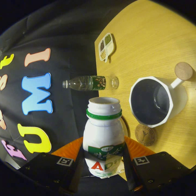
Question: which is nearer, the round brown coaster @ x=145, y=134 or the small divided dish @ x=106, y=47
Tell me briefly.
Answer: The round brown coaster, it seems.

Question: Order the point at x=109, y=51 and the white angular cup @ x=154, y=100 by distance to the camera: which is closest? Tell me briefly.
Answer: The white angular cup @ x=154, y=100 is nearer the lens.

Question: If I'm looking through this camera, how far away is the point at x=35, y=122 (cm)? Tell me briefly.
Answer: About 54.6 cm.

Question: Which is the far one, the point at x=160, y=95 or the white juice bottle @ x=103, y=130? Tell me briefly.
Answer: The point at x=160, y=95.

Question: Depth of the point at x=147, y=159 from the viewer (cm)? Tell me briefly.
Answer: The point at x=147, y=159 sits about 5.5 cm away.

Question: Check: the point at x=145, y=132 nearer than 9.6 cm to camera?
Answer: No.

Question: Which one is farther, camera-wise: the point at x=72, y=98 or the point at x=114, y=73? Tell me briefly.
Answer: The point at x=72, y=98 is more distant.

